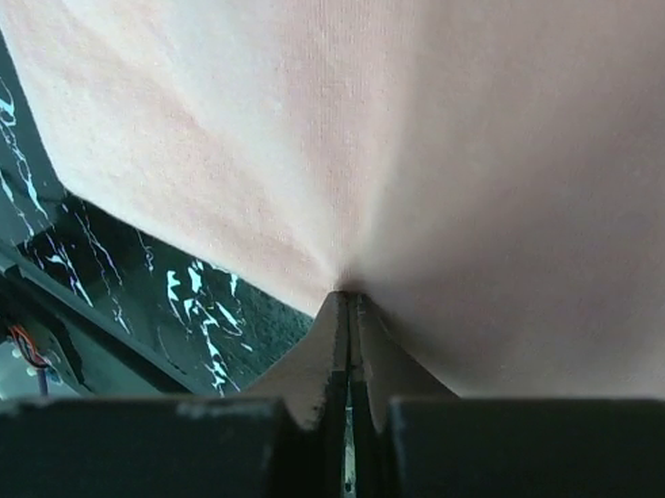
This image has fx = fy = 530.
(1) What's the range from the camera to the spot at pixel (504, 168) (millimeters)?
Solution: Maybe 108 mm.
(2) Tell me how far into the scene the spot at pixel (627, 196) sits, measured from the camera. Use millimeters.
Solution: Roughly 98 mm.
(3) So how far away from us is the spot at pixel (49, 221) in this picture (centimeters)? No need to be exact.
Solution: 29 cm, roughly.
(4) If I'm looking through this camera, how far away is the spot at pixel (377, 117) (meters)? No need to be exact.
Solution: Around 0.12 m.
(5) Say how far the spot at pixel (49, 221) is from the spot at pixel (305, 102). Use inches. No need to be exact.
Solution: ~9 in
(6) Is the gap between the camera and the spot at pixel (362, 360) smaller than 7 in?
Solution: yep
